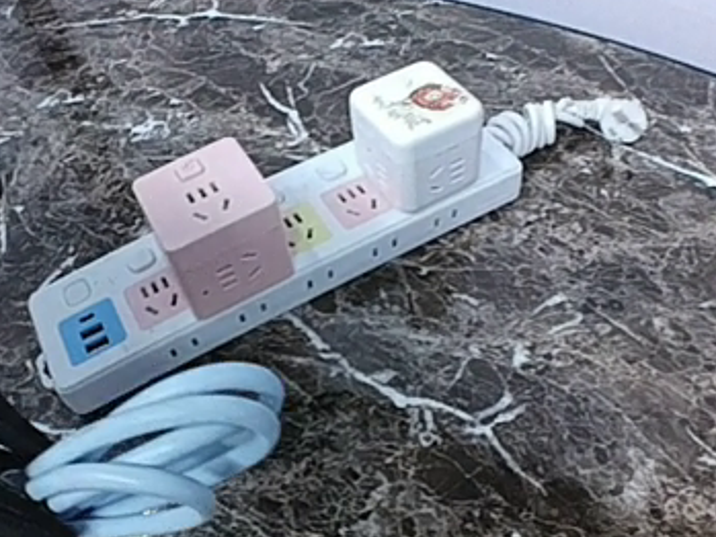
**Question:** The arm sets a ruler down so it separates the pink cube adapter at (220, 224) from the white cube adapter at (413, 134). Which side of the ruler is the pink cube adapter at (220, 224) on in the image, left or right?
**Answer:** Left.

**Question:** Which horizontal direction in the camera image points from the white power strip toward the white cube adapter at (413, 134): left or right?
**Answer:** Right.

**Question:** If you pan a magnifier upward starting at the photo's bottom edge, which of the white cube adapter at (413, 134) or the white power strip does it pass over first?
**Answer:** The white power strip.

